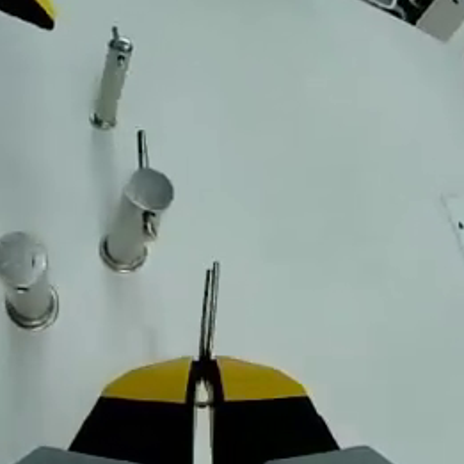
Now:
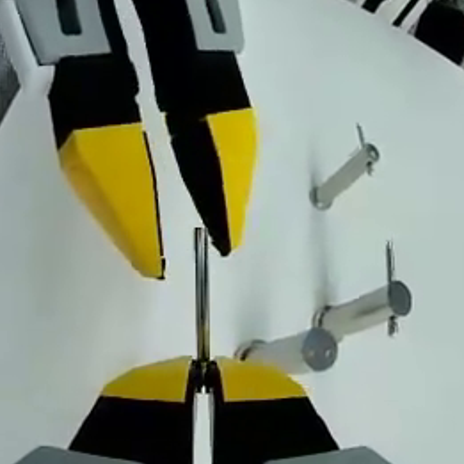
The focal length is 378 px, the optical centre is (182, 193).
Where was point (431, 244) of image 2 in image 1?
[271, 147]
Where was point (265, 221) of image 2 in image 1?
[39, 156]
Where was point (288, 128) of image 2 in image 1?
[73, 63]
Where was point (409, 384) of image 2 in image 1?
[267, 309]
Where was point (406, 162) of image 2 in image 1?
[229, 70]
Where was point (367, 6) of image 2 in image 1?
out of view
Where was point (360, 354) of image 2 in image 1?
[179, 281]
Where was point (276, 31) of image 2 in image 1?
out of view
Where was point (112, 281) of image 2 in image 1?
out of view
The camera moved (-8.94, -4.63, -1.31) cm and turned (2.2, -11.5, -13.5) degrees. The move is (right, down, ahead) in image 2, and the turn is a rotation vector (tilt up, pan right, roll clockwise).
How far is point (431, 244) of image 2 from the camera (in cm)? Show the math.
In image 1: (271, 147)
Lens distortion: too large to triangulate
Estimated depth ≈ 27.8 cm
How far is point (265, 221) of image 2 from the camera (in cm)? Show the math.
In image 1: (39, 156)
Lens distortion: too large to triangulate
Estimated depth ≈ 24.1 cm
